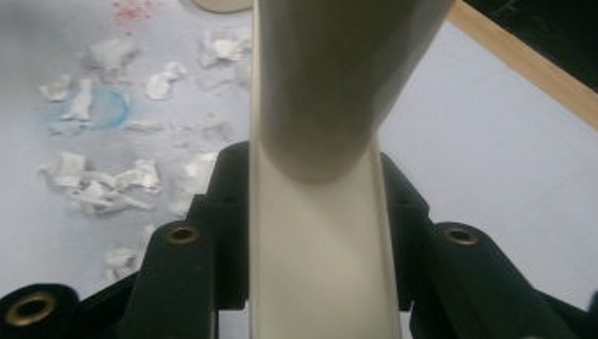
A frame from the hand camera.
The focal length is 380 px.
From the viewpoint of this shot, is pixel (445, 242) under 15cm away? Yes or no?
yes
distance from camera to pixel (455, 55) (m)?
0.409m.
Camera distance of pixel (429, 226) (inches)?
Somewhere near 3.0in.
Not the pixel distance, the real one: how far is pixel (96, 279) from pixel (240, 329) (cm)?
Around 8.4cm, point to point.
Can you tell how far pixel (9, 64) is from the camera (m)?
Maybe 0.284m.
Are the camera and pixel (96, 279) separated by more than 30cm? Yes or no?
no
